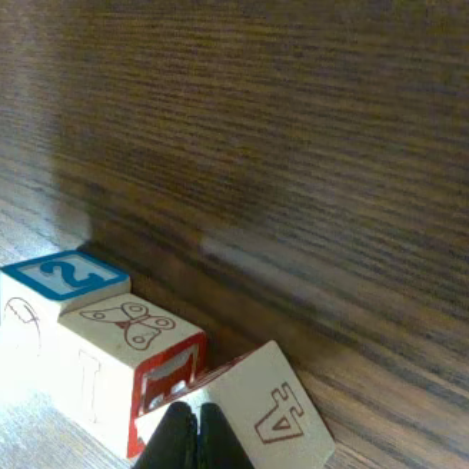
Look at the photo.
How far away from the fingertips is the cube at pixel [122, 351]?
~2.9 centimeters.

